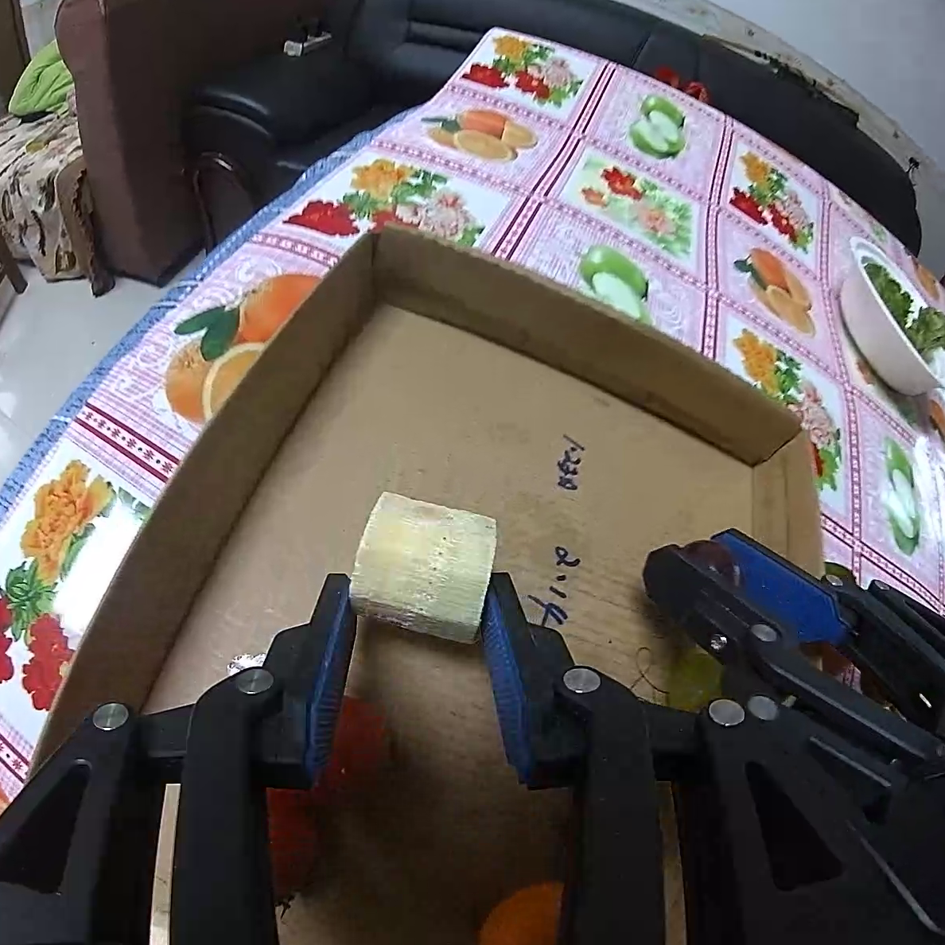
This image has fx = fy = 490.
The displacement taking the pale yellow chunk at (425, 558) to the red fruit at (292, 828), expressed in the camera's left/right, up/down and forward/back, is 33 millimeters left, 70 millimeters down and 12 millimeters back.
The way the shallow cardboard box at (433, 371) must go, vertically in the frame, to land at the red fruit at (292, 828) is down.
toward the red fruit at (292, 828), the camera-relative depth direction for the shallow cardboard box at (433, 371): closer
